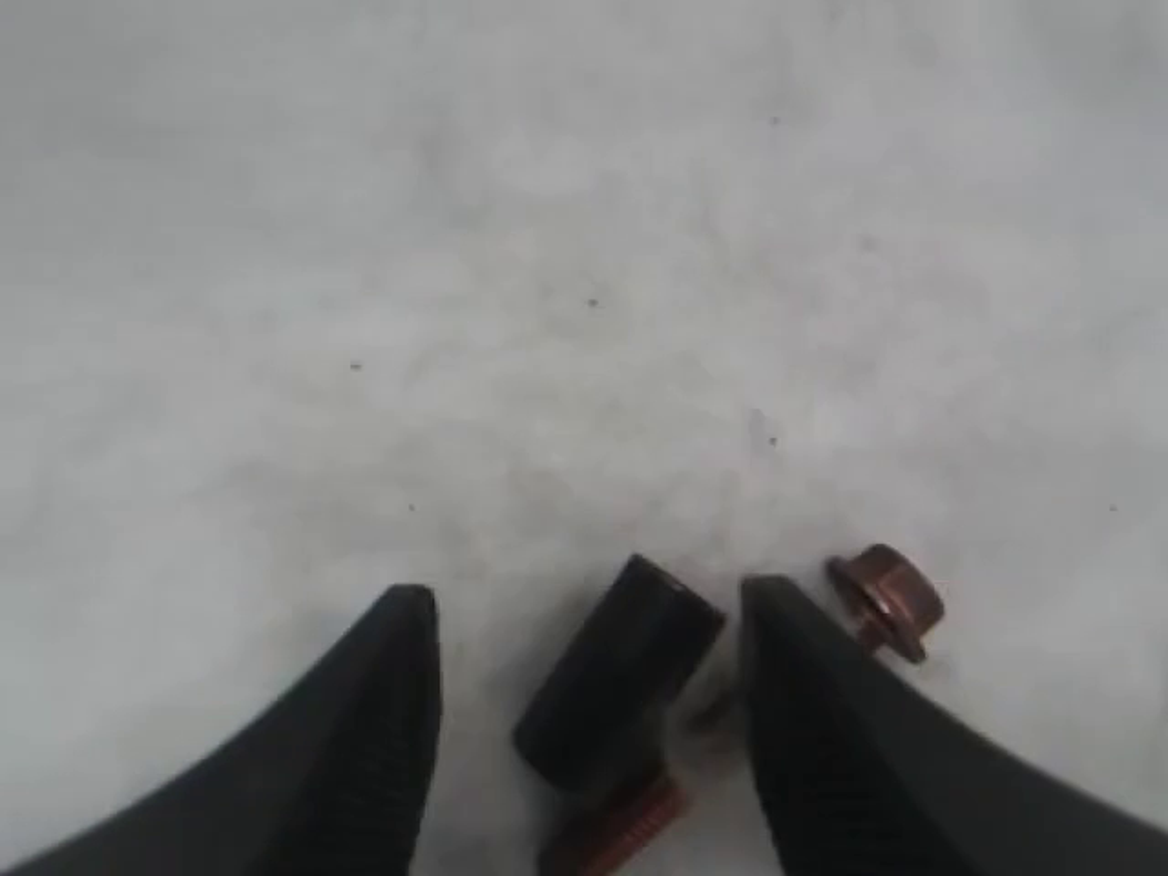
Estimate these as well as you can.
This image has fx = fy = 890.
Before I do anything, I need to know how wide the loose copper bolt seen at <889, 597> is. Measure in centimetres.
1.3 centimetres

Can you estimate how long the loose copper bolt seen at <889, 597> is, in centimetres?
1.9 centimetres

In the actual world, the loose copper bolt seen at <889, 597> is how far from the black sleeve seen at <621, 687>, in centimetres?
4.4 centimetres

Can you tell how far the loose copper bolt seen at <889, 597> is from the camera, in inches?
5.5 inches

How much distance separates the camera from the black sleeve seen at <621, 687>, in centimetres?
13.3 centimetres

